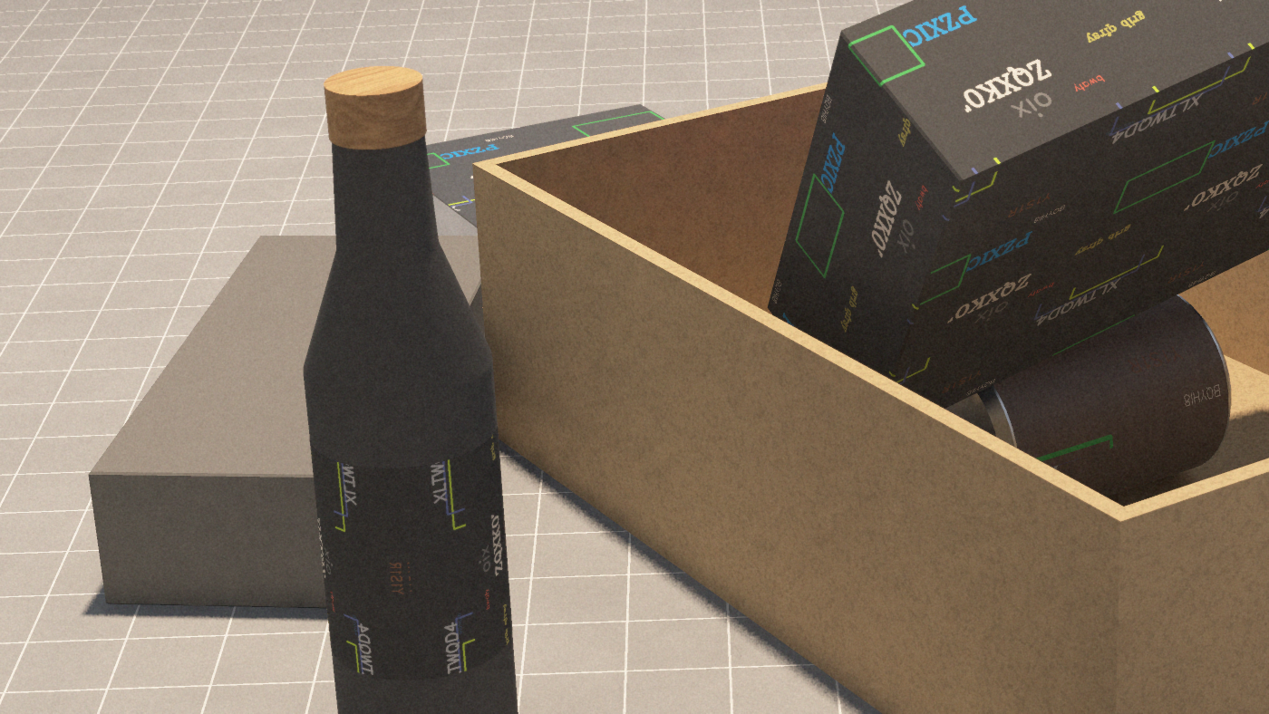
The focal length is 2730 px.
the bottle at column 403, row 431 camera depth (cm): 84.1
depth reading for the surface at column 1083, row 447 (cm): 100.5
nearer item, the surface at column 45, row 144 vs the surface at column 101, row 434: surface at column 101, row 434
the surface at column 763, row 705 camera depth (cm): 92.8
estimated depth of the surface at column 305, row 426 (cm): 102.7
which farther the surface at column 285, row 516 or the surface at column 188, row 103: surface at column 188, row 103
